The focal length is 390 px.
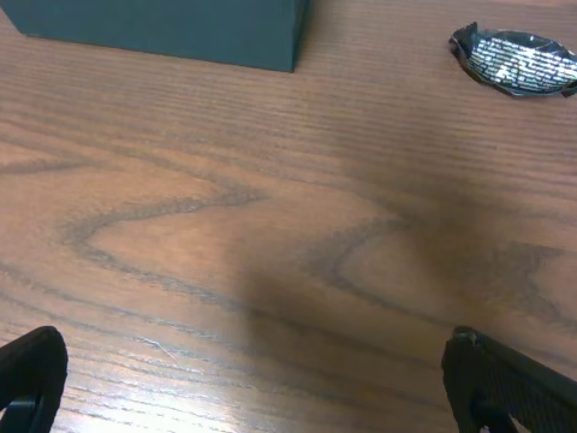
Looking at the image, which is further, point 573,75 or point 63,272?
point 573,75

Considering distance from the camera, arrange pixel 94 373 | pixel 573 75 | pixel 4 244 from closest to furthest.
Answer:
pixel 94 373 < pixel 4 244 < pixel 573 75

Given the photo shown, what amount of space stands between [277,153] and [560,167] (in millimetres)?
162

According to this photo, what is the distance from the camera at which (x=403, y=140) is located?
0.785ft

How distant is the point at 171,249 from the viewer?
0.688 feet

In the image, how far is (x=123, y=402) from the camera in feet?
0.592

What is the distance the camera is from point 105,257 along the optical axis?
207mm

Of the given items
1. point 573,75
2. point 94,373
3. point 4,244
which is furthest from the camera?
point 573,75

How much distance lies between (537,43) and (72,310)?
0.300 metres

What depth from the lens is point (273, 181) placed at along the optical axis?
0.745ft

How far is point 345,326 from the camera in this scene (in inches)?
7.79

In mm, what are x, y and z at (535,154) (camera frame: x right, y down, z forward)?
(142, -36, 238)

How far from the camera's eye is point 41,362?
0.079 meters

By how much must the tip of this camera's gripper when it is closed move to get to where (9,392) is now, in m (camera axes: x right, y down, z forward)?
(-0.044, -0.001, -0.026)

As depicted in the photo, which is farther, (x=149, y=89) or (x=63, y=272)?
(x=149, y=89)

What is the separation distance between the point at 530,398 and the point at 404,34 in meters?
0.256

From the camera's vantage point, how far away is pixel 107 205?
0.218 metres

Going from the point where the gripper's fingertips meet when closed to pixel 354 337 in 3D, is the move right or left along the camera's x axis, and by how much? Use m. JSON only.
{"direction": "right", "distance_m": 0.041}

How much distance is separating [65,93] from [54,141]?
1.49 inches

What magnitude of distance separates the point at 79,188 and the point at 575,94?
1.005 feet

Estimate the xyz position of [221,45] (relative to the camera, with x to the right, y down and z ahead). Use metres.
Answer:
(-0.042, -0.108, 0.242)

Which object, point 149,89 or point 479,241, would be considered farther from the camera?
point 149,89

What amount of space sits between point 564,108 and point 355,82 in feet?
0.412

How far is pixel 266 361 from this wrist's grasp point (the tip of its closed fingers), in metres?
0.102

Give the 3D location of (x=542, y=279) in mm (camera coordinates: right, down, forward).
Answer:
(129, 32, 210)

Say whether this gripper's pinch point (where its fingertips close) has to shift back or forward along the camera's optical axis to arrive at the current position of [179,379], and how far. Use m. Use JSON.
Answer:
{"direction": "forward", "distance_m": 0.091}

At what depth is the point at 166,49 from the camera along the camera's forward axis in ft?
0.830
